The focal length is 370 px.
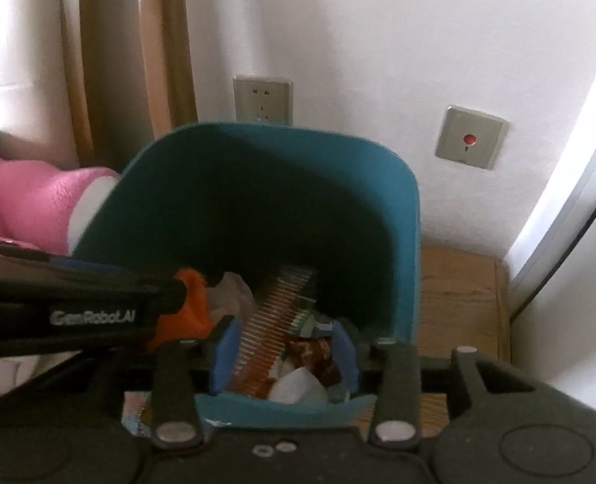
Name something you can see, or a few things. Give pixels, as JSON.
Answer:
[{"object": "brown printed snack wrapper", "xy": [313, 355]}, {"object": "white scrap", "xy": [295, 385]}]

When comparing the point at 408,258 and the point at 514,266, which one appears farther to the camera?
the point at 514,266

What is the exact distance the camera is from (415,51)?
376mm

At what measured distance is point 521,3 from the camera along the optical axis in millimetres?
287

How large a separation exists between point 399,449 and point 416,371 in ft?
0.095

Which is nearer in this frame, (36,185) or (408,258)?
(408,258)

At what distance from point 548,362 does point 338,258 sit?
36.6 cm

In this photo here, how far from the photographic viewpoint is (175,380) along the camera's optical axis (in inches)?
2.85

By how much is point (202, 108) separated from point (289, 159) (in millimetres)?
273

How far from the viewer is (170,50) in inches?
13.79

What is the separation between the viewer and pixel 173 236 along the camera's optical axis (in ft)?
1.067

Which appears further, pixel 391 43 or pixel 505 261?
pixel 505 261

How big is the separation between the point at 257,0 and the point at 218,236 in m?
0.294

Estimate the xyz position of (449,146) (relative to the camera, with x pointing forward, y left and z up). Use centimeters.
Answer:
(45.7, -21.1, 13.2)

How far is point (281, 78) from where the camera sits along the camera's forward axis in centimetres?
44.7

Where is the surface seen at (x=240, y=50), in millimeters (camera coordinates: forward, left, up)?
(427, 75, 254)

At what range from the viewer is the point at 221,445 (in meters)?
0.053

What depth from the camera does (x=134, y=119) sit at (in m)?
0.448
